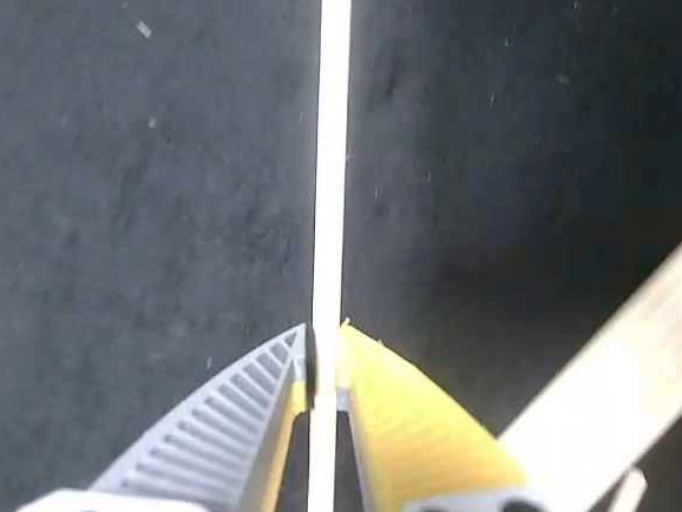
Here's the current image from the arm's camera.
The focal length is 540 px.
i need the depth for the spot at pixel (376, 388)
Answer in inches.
About 4 in
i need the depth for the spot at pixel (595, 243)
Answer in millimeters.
About 180 mm
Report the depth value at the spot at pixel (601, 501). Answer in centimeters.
About 20 cm
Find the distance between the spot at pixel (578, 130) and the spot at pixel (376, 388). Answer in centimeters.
About 12 cm
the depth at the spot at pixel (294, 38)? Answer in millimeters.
About 169 mm
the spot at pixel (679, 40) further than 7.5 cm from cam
Yes
